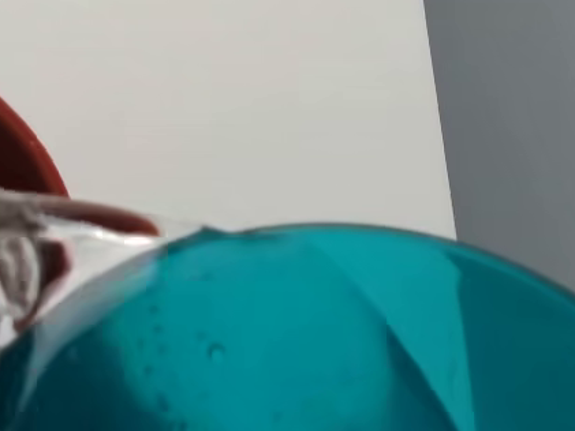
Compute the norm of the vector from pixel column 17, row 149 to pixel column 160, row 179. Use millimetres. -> Approximately 123 mm.
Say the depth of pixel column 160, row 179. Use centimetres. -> Approximately 28.4 cm.
